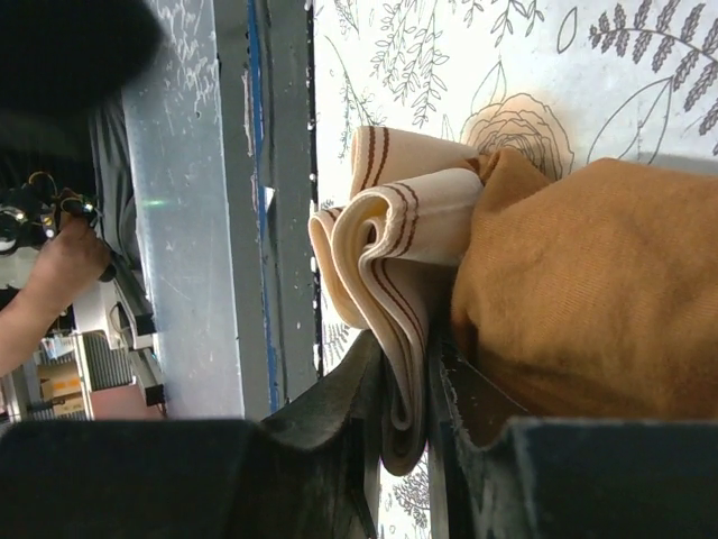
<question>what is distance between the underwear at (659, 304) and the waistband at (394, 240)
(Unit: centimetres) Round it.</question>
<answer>5 centimeters.</answer>
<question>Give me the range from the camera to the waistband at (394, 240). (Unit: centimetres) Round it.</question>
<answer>11 centimeters.</answer>
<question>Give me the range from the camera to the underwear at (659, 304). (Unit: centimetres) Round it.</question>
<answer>8 centimeters.</answer>
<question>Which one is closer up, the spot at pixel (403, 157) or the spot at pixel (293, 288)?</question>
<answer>The spot at pixel (403, 157).</answer>
